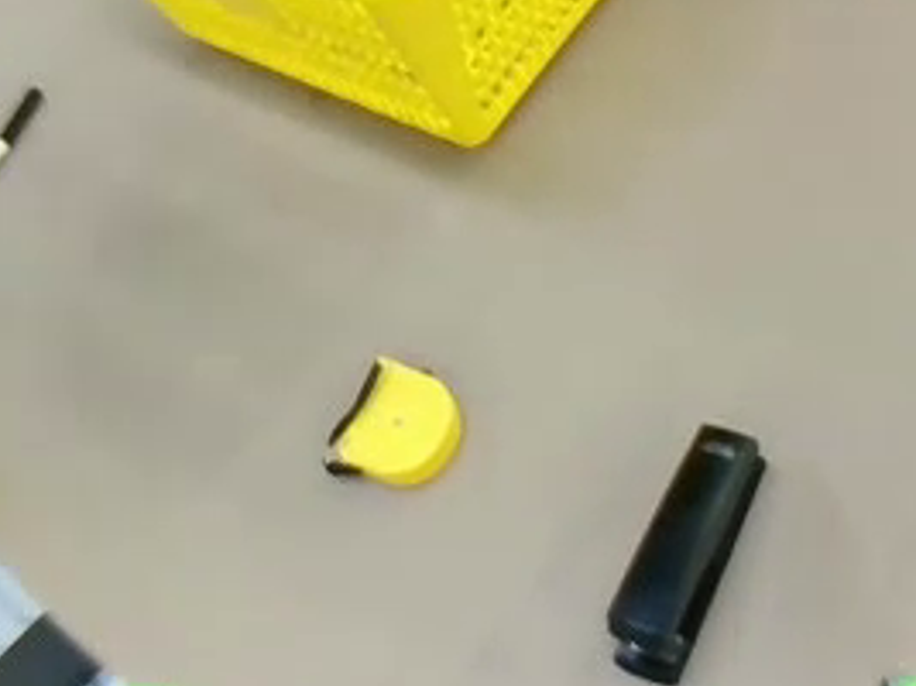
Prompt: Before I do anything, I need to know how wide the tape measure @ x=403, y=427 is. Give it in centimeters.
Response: 5.9 centimeters

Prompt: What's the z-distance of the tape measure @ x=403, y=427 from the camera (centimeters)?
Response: 62.5 centimeters

